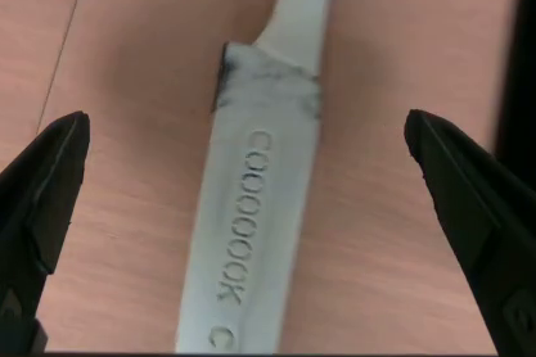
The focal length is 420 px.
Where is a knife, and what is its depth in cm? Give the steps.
Location: (262, 221)
Opposite edges: (213, 120), (317, 137)
Apparent size = √((317 - 213)² + (137 - 120)²) = 105 px
Real size ≈ 4.6 cm
Distance from the camera = focal length · real size / apparent size = 420 · 4.6 / 105 = 18.4 cm
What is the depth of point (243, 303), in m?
0.175
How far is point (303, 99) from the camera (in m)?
0.184
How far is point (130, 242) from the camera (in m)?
0.189
